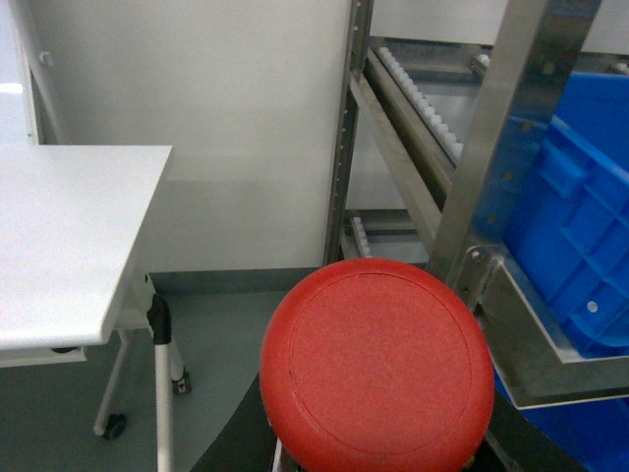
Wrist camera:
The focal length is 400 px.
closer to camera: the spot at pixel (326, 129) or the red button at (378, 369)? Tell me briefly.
The red button at (378, 369).
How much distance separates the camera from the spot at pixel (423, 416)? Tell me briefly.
Roughly 0.061 m from the viewpoint.
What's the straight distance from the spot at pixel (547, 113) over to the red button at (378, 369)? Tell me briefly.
Roughly 0.385 m.
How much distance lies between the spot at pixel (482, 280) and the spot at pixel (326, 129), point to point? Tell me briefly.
The distance is about 0.795 m.
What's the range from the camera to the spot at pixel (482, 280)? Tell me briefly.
That's 0.481 m.
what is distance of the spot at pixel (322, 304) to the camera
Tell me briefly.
Maybe 0.067 m.
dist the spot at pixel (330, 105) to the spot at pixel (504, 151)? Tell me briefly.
My estimate is 0.807 m.
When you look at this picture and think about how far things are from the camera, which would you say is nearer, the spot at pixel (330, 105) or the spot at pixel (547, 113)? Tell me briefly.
the spot at pixel (547, 113)
